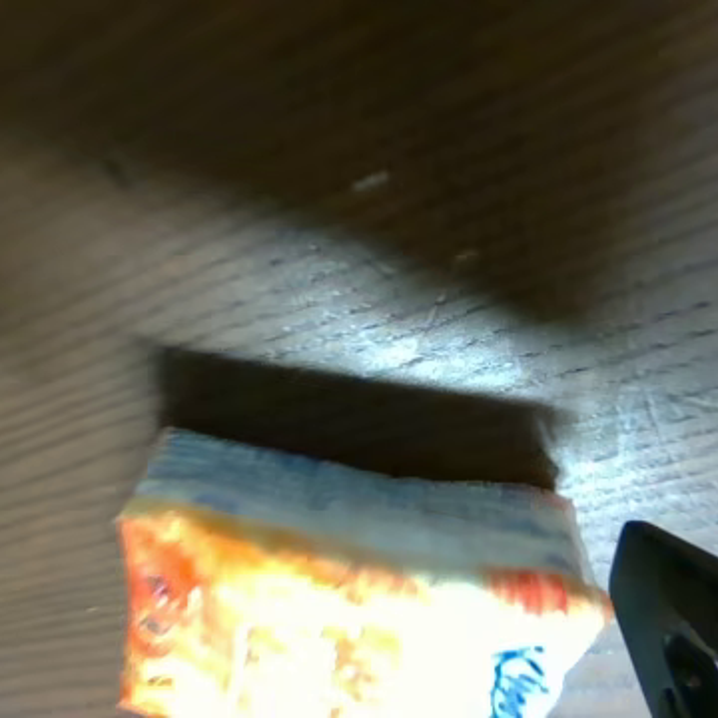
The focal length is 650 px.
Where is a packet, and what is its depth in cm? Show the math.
Location: (348, 591)
Opposite edges: (126, 573), (589, 573)
Span in pixels = 589 - 126 = 463 px
Actual span ≈ 7.0 cm
Distance from the camera = focal length · actual span / span in pixels = 650 · 7.0 / 463 = 9.8 cm
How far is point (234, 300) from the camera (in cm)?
10.7
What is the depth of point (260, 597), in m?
0.095
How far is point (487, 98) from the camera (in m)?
0.086
